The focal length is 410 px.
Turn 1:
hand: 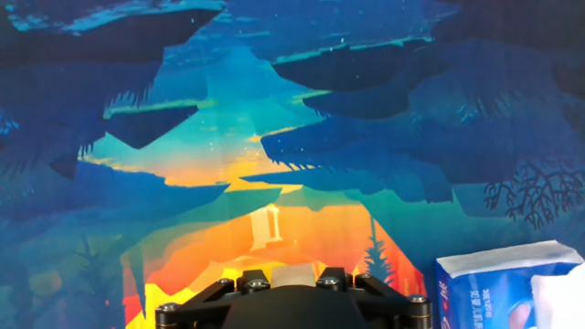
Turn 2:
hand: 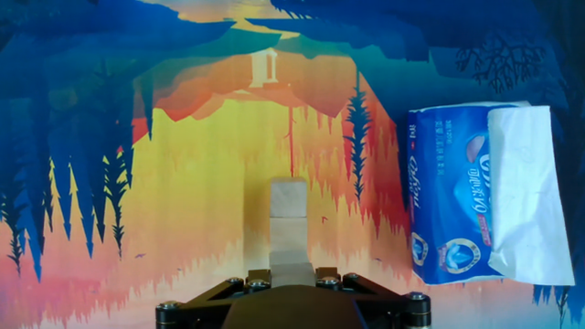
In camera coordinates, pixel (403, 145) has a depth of 356 mm.
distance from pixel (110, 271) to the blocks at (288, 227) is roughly 158 mm
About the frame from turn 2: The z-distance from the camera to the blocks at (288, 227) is 326 mm.
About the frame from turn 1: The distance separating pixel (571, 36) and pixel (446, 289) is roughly 204 mm.
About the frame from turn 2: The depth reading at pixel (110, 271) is 351 mm.
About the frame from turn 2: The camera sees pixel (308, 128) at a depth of 350 mm.
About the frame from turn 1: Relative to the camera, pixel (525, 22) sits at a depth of 296 mm.
